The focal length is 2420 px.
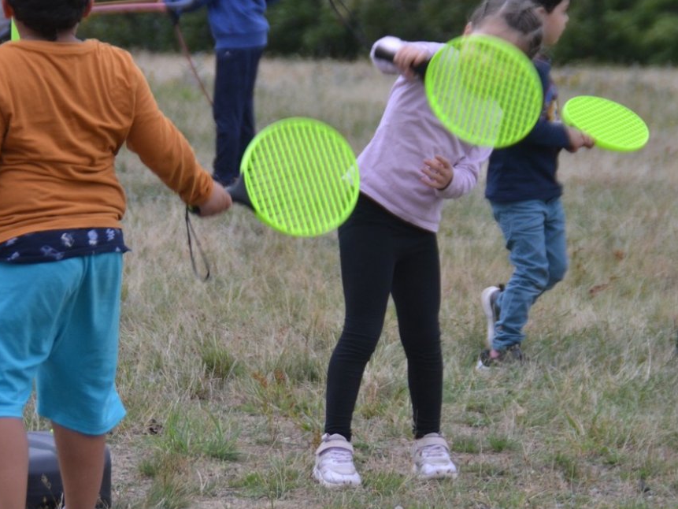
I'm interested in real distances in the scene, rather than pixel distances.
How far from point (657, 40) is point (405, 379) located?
4729 centimetres

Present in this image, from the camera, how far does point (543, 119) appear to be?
9.27 meters

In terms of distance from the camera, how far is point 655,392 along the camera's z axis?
368 inches

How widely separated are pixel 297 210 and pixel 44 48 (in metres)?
1.16

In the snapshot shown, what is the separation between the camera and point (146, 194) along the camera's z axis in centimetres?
1547

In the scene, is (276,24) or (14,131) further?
(276,24)

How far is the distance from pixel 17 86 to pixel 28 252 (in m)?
0.37

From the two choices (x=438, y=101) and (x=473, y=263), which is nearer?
(x=438, y=101)

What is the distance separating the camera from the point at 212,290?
36.6ft

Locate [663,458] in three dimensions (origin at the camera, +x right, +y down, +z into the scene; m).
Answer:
(1.06, 0.67, 7.91)

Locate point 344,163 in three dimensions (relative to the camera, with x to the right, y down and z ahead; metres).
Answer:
(0.02, -0.26, 6.80)

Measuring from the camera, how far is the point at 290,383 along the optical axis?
9131 millimetres

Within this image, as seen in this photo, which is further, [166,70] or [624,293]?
[166,70]

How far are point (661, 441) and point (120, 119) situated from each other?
127 inches

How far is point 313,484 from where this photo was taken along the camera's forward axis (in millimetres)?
7364

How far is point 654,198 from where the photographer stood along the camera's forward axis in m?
17.4

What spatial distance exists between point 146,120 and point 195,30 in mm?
64384

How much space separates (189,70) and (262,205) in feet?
85.5

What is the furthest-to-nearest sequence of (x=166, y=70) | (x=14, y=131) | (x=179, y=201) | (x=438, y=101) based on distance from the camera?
1. (x=166, y=70)
2. (x=179, y=201)
3. (x=438, y=101)
4. (x=14, y=131)

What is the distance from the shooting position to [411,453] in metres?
8.02

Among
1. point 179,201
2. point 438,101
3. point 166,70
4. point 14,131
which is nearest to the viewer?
point 14,131

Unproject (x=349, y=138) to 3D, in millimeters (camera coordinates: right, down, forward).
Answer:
(89, -1011, 21056)

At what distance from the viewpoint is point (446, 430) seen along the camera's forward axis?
8.55 m
